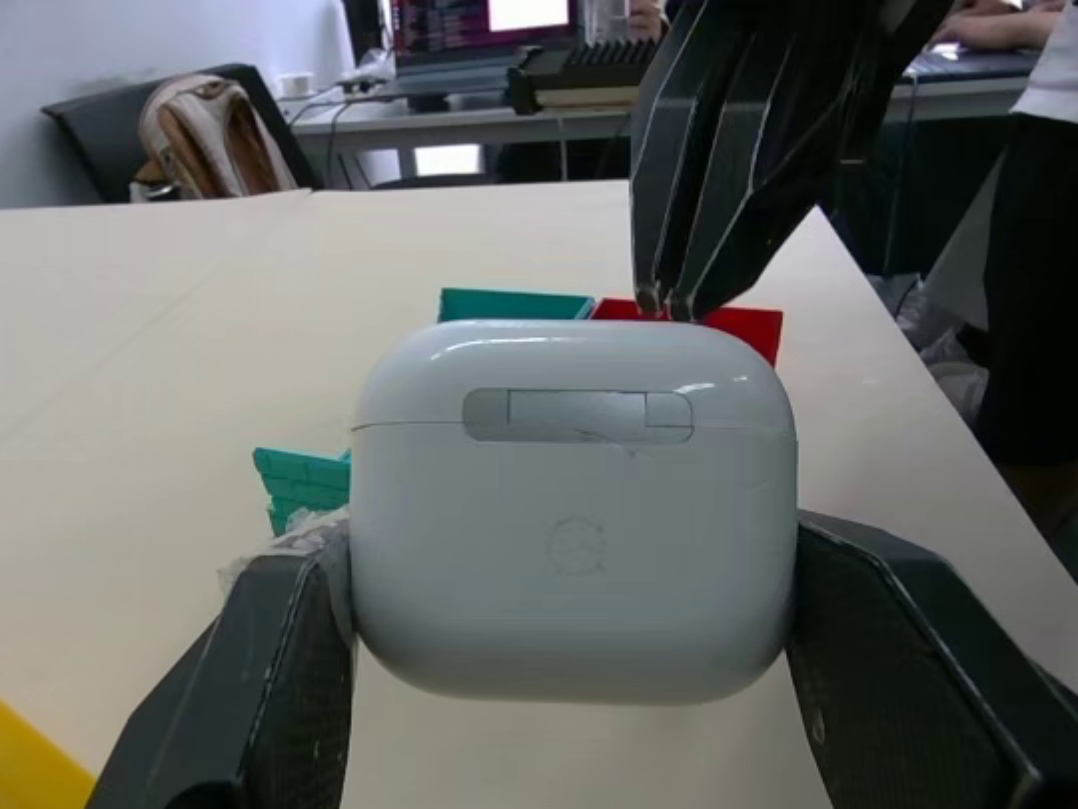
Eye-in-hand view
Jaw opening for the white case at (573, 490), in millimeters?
51 millimeters

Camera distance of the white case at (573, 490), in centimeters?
8.9 centimeters

